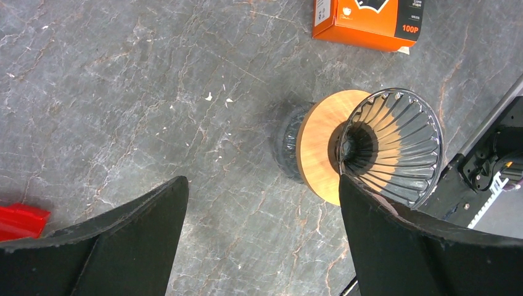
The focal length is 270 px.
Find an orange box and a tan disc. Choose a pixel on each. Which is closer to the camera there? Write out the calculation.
Orange box: at (373, 24), depth ~ 32.7 cm
Tan disc: at (327, 115), depth ~ 26.1 cm
Depths: 26.1 < 32.7
Closer: tan disc
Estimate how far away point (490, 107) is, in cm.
48.0
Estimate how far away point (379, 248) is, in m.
0.096
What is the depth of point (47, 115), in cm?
27.9
